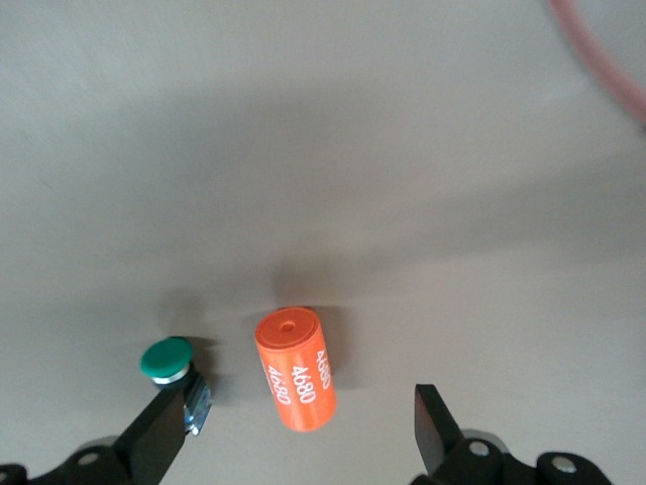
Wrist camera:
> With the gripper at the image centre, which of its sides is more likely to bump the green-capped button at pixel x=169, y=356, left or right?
left
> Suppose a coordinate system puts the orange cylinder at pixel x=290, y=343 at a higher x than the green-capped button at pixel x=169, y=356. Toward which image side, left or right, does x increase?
right
